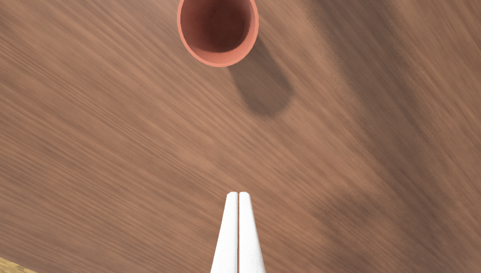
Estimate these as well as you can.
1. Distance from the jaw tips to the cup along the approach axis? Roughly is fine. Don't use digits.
two hundred thirty-one millimetres
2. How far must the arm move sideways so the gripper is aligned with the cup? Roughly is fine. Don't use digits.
twenty-eight millimetres left
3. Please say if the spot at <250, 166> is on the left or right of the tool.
right
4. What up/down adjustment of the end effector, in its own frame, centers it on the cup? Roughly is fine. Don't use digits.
seventy-seven millimetres up
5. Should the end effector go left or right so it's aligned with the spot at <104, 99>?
left
